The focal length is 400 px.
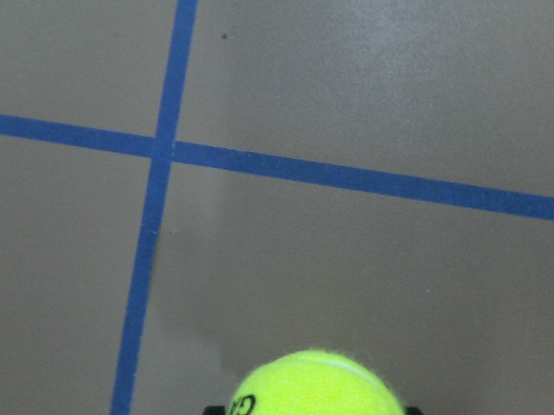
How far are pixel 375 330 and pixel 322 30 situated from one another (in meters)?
0.14

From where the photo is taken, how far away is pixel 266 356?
0.19 meters

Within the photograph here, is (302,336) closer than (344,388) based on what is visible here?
No

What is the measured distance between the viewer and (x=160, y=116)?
194 mm

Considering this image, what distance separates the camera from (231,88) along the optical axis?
19.1cm

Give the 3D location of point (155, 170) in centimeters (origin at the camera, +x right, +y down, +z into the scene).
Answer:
(-5.9, -1.7, 19.4)

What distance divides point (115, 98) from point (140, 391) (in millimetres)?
144

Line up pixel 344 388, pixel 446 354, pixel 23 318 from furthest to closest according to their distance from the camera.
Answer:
pixel 23 318
pixel 446 354
pixel 344 388

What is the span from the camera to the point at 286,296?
0.19 m

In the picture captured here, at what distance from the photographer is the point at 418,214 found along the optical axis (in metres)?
0.18

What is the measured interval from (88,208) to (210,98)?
81mm

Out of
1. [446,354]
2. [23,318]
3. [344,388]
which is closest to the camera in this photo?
[344,388]

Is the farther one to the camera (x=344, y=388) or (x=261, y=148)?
(x=261, y=148)

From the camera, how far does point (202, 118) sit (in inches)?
7.57

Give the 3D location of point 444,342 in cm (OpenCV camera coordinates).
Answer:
(7.5, 6.1, 17.9)

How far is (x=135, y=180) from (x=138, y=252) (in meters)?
0.04

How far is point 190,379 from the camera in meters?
0.19

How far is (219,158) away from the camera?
0.19 meters

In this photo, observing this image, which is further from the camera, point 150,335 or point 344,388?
point 150,335

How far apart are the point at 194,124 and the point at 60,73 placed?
0.07m

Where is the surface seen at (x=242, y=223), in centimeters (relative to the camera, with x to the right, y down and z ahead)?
(-1.6, 0.8, 18.9)

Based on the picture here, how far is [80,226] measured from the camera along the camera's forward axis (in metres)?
0.20

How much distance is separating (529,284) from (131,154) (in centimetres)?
19.3
